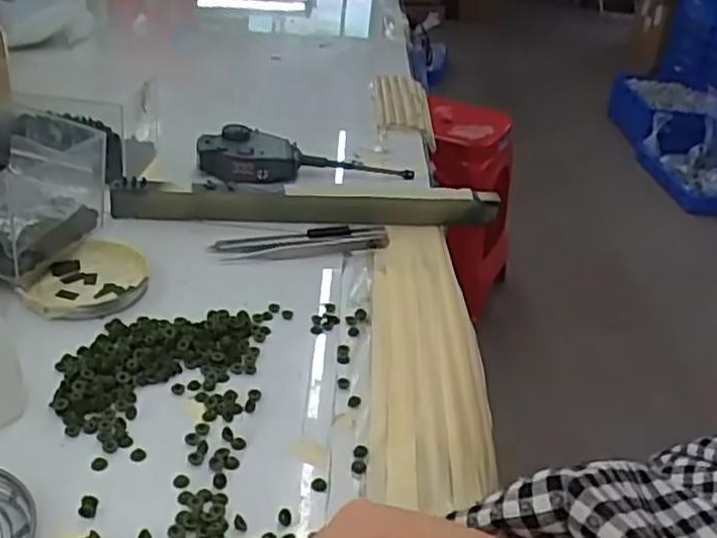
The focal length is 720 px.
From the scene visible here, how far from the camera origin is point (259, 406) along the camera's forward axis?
0.37m

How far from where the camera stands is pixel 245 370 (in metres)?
0.40

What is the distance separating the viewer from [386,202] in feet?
1.81

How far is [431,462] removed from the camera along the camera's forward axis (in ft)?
1.14

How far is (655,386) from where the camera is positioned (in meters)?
1.88

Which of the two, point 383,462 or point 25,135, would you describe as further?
point 25,135

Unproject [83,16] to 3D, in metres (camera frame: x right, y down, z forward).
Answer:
(-0.377, -0.346, 0.961)

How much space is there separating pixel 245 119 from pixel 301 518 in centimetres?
110.2

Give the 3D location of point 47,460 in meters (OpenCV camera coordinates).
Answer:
(-0.144, 0.089, 0.324)

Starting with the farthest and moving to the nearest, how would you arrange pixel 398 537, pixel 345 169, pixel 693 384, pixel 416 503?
pixel 693 384, pixel 345 169, pixel 416 503, pixel 398 537

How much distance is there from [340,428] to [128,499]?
11.0cm

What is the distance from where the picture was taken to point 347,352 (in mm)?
419

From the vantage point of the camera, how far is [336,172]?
63.8 cm

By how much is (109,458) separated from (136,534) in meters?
0.05

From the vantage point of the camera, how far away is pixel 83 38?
37.11 inches

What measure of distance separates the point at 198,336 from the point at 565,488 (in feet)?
0.82

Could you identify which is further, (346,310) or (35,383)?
(346,310)

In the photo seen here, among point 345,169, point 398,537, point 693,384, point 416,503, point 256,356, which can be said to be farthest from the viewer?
point 693,384

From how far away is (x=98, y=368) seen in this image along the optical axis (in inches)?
14.72

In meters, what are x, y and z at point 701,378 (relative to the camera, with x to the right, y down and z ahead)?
(0.892, 0.286, 1.915)

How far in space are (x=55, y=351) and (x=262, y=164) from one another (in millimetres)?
263

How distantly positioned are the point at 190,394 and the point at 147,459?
4.8 centimetres

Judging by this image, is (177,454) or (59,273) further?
(59,273)
